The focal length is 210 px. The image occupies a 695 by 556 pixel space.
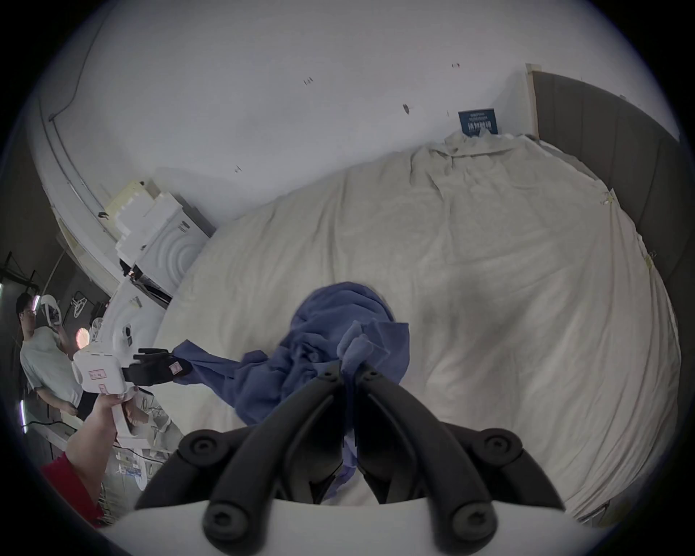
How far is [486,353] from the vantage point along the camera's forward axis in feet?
0.80

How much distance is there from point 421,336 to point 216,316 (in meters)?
0.62

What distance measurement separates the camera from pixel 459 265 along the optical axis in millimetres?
343

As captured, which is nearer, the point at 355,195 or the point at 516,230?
the point at 516,230

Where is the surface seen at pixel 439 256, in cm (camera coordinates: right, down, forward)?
(18.0, -4.2, 37.4)

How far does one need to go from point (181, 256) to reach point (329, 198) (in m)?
1.19

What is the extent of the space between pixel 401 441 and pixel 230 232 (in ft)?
4.16

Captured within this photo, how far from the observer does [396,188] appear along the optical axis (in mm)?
583

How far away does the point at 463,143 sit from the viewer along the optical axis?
22.95 inches

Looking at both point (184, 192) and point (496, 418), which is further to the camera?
point (184, 192)

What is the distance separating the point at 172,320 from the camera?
781mm

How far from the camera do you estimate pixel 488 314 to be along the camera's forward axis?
10.70 inches

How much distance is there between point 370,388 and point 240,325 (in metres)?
0.53

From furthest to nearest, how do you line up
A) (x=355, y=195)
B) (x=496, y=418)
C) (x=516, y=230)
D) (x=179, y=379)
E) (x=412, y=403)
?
(x=355, y=195) > (x=516, y=230) > (x=179, y=379) > (x=496, y=418) > (x=412, y=403)

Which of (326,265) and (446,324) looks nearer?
(446,324)

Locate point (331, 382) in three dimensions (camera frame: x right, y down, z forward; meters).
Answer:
(-0.007, 0.047, 0.086)

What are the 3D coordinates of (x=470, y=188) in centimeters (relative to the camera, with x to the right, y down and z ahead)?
(32.3, -23.5, 44.4)

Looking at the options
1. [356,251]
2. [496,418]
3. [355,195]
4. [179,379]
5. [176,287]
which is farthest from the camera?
[176,287]

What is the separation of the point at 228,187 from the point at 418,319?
4.523ft

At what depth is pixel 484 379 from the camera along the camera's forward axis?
22.4cm

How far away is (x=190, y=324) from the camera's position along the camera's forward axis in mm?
656

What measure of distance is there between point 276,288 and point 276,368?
26.4 centimetres

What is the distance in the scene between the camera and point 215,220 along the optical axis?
139.2 centimetres
